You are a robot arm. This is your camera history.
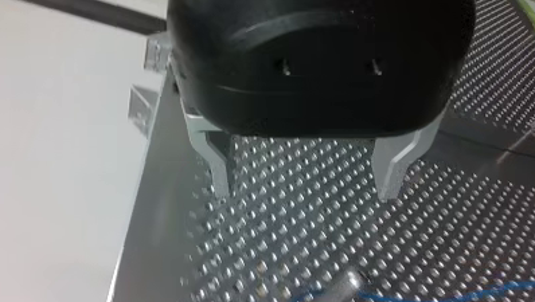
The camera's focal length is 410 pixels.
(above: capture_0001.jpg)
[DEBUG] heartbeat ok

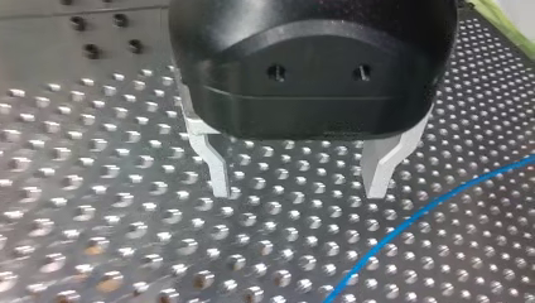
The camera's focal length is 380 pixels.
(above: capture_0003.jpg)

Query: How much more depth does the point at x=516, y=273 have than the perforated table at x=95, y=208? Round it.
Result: That's about 8 centimetres.
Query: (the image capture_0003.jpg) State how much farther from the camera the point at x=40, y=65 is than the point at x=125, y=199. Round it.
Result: 3 centimetres more distance.
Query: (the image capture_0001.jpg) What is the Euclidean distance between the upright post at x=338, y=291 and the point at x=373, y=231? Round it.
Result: approx 23 centimetres
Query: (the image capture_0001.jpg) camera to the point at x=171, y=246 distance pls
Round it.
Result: Looks like 33 centimetres.
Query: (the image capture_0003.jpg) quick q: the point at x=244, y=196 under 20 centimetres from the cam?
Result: No
